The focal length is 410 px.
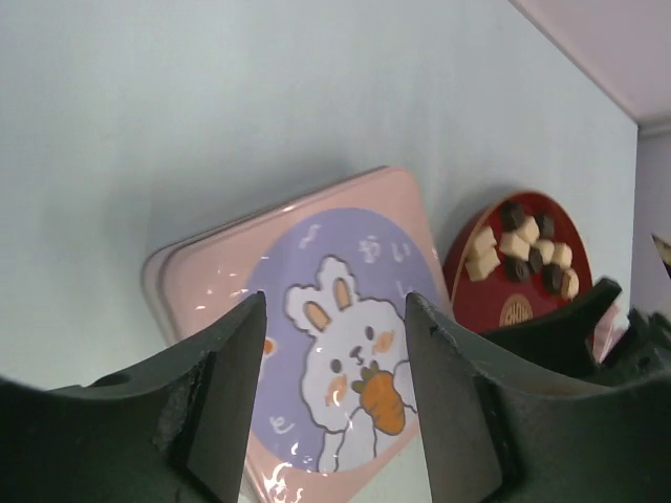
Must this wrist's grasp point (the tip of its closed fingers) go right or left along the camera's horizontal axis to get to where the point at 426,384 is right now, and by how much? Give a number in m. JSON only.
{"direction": "right", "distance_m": 0.026}

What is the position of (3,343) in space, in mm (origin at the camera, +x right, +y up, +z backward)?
(-164, -43, -198)

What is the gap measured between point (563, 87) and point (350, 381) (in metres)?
0.520

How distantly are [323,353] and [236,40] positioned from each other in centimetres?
21.3

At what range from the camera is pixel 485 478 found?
0.233ft

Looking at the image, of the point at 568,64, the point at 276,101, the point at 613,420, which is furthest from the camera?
the point at 568,64

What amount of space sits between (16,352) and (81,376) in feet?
0.104

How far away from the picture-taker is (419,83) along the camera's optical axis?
378 millimetres

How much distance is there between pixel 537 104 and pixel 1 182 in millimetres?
536

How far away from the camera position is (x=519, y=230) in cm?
44.8

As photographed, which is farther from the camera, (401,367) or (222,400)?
(401,367)

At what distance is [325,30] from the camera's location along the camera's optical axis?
12.43 inches

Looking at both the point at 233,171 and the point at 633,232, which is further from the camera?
the point at 633,232

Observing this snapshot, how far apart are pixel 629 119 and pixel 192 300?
0.796 m

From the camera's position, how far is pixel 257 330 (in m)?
0.136

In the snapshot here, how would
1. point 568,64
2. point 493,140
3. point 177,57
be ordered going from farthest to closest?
point 568,64
point 493,140
point 177,57

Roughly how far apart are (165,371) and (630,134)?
2.773ft

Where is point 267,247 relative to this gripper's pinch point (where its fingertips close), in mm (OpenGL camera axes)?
(-36, 21, -68)

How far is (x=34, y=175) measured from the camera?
0.676 ft

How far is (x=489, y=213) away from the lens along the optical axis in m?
0.394

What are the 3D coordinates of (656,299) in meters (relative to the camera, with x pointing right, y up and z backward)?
(0.552, -0.077, -0.704)

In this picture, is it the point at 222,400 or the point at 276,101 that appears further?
the point at 276,101

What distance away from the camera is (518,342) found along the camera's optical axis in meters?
0.309

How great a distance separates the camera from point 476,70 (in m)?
0.432

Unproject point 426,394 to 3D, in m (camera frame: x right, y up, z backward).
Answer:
(0.024, -0.039, -0.113)

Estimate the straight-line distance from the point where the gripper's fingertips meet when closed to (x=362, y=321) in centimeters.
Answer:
11.2

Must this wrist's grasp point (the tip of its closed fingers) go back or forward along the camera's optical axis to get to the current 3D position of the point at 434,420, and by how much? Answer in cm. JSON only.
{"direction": "back", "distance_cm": 4.5}
